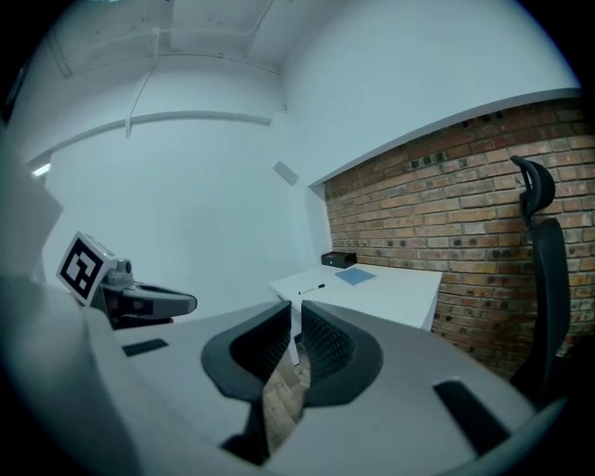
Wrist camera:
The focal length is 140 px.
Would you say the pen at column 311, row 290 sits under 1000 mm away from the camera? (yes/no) yes
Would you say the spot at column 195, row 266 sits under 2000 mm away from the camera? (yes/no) yes
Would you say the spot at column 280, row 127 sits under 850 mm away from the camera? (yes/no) no
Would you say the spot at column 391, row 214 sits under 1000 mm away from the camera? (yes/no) yes
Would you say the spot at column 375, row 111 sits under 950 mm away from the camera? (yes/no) yes
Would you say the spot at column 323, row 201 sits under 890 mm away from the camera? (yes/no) no
